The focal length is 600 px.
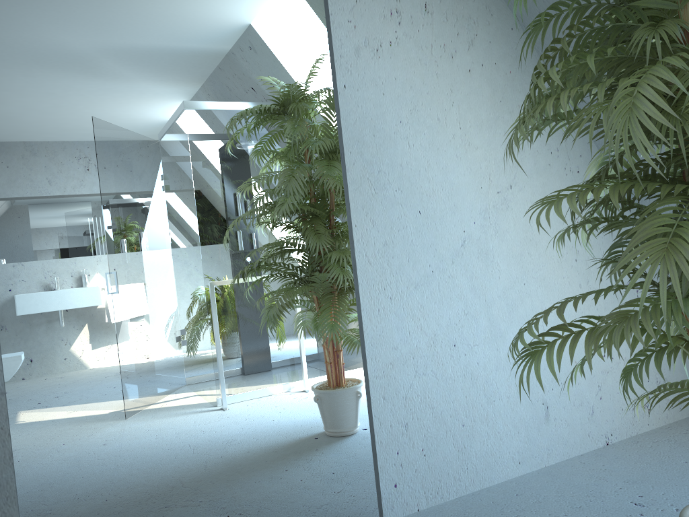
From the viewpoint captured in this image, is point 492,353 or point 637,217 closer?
point 492,353

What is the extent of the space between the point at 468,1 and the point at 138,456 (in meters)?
2.03

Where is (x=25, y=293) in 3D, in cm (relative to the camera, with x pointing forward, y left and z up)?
(164, 88, -10)

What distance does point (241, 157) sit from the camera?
193 centimetres

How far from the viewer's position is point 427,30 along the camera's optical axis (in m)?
2.27

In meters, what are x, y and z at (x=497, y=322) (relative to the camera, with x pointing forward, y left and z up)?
(2.36, -0.61, -0.25)

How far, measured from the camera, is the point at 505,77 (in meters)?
2.43

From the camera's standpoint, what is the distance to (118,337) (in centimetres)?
174

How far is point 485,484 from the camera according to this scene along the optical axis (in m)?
2.30

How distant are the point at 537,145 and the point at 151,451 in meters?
1.88

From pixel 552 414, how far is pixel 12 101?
224cm

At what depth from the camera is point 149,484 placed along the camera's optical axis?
5.80 ft

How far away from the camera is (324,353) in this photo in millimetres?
2037

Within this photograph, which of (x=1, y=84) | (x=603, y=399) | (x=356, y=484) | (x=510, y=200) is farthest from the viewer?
(x=603, y=399)

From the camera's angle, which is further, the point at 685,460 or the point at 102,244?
the point at 685,460

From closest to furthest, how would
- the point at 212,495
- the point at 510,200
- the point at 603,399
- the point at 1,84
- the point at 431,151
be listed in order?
1. the point at 1,84
2. the point at 212,495
3. the point at 431,151
4. the point at 510,200
5. the point at 603,399

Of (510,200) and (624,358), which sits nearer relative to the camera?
(510,200)

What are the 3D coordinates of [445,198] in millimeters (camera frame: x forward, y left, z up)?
(2272, -386, 227)

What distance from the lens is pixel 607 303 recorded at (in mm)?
2644

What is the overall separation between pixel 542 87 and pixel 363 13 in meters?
1.12

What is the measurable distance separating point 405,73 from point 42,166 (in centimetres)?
128

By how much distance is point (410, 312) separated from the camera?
2179 millimetres

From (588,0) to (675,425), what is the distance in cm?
211
